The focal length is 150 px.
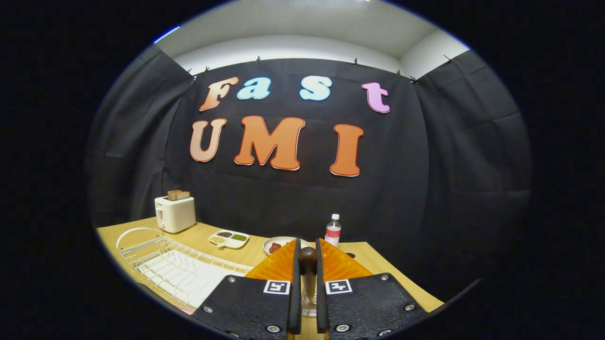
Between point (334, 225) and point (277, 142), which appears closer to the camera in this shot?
point (334, 225)

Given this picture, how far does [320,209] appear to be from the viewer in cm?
73.9

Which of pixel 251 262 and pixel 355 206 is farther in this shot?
pixel 355 206

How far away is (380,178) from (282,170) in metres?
0.51

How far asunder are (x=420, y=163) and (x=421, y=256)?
677mm

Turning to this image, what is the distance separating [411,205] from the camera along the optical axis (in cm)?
72.9

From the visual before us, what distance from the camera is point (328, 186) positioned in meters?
0.74

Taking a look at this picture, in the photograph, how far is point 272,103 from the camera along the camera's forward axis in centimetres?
76.5

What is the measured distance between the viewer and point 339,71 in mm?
774

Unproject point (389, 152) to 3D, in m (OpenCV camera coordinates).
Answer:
(0.441, -0.150, 0.749)

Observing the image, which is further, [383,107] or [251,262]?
[383,107]

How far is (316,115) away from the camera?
75.9cm

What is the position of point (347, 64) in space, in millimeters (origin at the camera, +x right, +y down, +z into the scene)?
(275, -894, 778)

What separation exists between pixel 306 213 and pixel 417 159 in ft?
2.38

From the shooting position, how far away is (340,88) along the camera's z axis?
0.77 meters

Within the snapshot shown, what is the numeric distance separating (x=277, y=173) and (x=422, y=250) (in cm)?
103.5

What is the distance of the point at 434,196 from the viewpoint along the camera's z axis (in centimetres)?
69.2

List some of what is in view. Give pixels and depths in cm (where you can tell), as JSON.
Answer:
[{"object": "cream toaster", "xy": [175, 214]}, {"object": "plate", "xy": [279, 244]}, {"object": "wooden desk", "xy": [227, 255], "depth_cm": 42.3}, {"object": "white wire rack", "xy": [175, 269]}, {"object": "clear plastic bottle", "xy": [332, 230]}]
